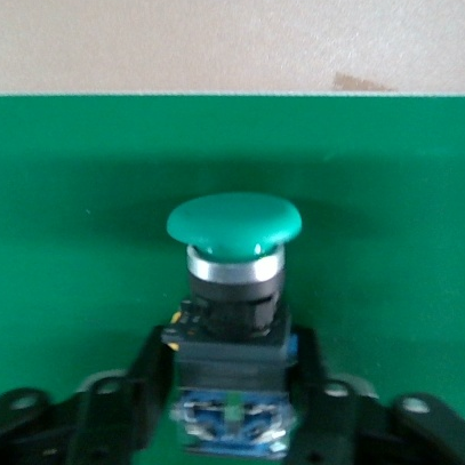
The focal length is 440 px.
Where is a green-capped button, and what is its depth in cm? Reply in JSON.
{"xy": [233, 227], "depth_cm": 12.6}
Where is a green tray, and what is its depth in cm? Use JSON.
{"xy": [459, 254], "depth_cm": 14.1}
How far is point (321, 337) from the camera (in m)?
0.15
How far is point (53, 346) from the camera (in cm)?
15.7
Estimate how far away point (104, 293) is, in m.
0.15
